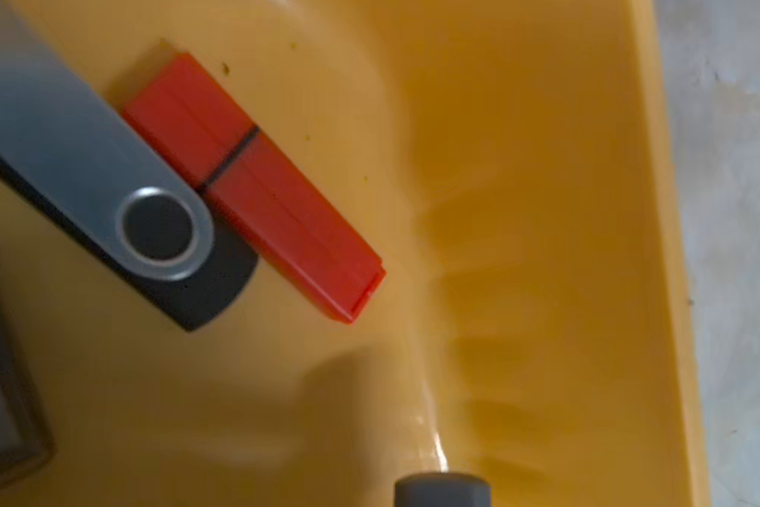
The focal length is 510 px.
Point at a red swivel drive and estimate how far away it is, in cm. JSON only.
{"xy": [184, 113], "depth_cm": 8.9}
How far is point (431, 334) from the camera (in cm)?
12.6
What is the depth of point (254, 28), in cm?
10.1
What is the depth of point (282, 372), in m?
0.11
